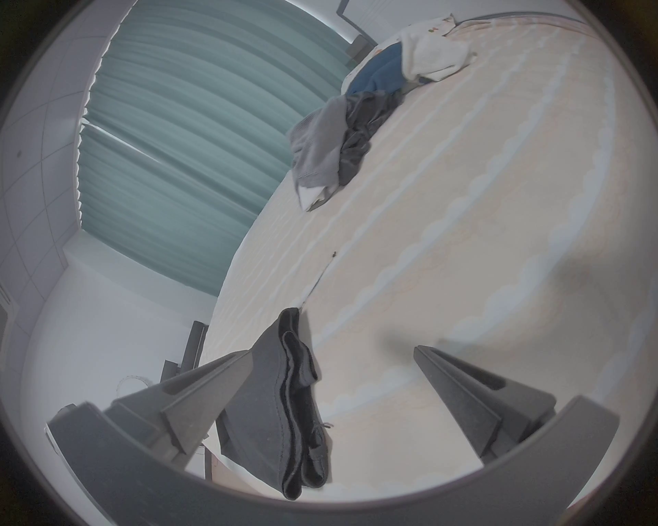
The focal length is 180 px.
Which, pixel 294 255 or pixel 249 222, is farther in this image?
pixel 249 222

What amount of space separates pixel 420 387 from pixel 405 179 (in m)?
0.202

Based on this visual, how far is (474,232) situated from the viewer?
10.5 centimetres

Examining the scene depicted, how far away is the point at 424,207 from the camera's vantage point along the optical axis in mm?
151

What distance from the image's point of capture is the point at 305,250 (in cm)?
31.3

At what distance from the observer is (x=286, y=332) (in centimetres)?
20.9

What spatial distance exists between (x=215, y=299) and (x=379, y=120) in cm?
293.6

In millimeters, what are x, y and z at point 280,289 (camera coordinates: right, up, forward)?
(-90, -49, 327)

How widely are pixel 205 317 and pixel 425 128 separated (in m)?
2.905

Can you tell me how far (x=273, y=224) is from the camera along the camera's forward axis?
656 millimetres

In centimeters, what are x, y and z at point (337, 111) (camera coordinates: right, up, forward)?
(1.6, 28.8, 27.2)

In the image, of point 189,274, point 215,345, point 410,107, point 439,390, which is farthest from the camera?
point 189,274

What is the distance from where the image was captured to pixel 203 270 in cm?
204.9

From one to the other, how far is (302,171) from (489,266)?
11.88 inches

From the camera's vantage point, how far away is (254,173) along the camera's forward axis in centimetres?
140.1

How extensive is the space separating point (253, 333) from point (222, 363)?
318 mm

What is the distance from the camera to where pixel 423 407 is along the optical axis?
0.272 ft

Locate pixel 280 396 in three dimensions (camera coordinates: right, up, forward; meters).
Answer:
(-0.052, -0.141, 0.159)

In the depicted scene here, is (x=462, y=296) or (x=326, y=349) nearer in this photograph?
(x=462, y=296)

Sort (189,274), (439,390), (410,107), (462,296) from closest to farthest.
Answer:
(439,390), (462,296), (410,107), (189,274)

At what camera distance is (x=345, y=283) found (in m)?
0.195

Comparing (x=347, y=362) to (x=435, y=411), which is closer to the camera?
(x=435, y=411)

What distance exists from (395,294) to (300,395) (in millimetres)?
142
